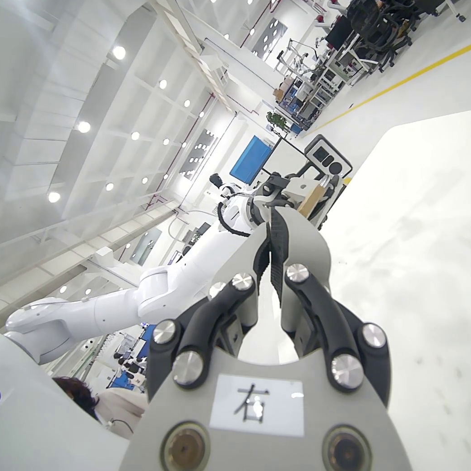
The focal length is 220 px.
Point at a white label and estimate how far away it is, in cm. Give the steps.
Location: (246, 404)
Opposite edges: (213, 401), (303, 409)
Apparent span = sqrt((303 - 213)**2 + (409 - 401)**2) = 90 px
Physical span ~ 2.2 cm
Distance from the camera = focal length * physical span / apparent span = 220 * 2.2 / 90 = 5.4 cm
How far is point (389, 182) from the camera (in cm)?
43.6
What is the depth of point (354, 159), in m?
2.264
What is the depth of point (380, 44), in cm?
277.4
